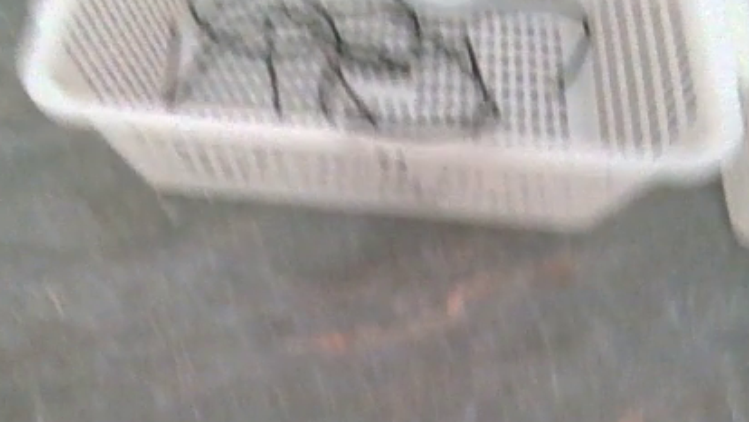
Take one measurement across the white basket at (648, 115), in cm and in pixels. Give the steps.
True size ~ 35.2 cm
Edges: (24, 48), (730, 48)
Size in the image = 730 - 24 = 706 px
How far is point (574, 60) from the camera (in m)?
0.49
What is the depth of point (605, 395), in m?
0.38
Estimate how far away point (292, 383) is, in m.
0.38
